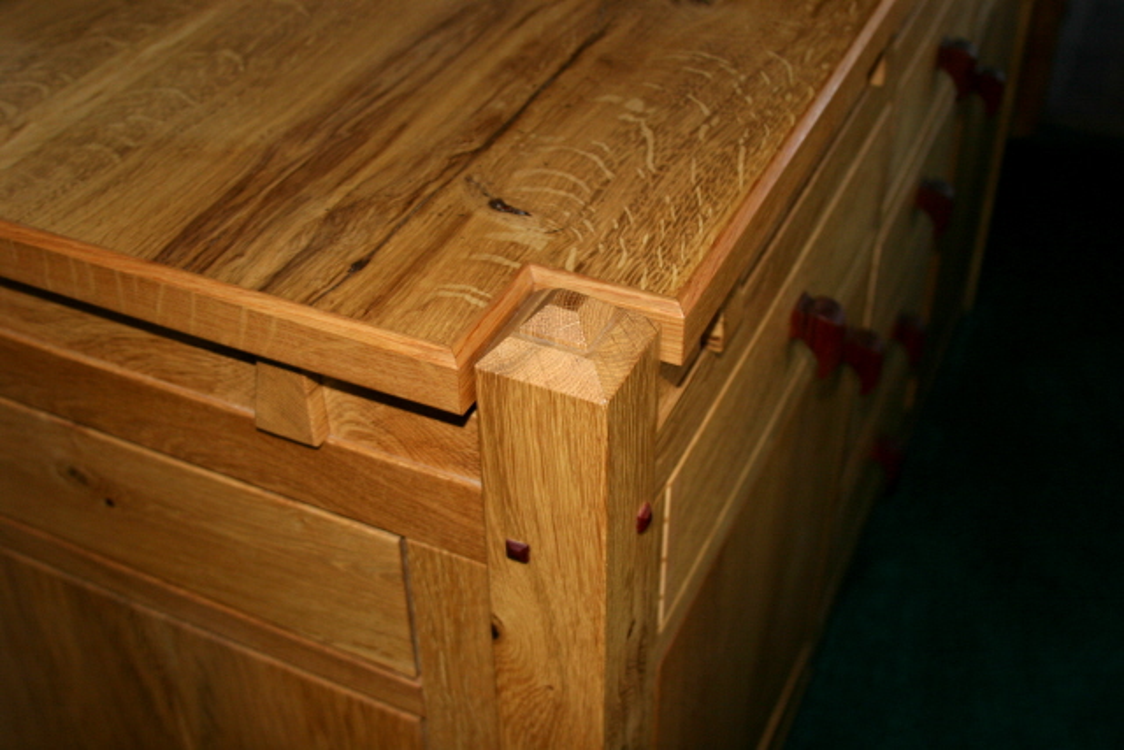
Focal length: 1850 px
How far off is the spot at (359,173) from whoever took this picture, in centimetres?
83.6 centimetres
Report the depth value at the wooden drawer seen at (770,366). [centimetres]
97.3 centimetres
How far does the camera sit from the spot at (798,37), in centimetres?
94.1 centimetres
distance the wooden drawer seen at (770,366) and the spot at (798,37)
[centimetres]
17.0 centimetres
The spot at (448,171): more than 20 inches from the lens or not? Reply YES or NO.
YES
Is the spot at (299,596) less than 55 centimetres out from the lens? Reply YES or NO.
NO
